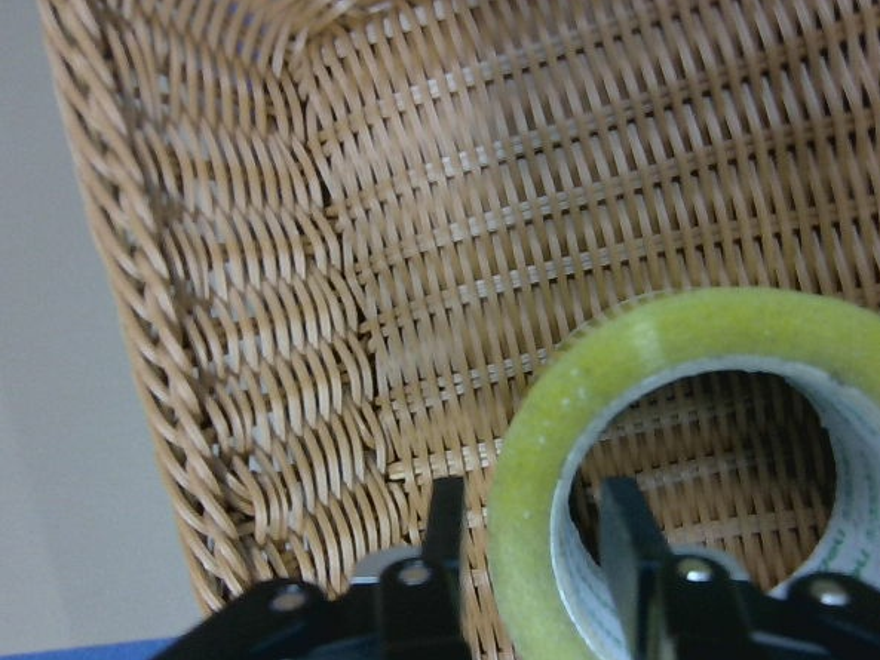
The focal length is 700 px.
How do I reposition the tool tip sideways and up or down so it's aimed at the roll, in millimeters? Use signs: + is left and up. -75, 30
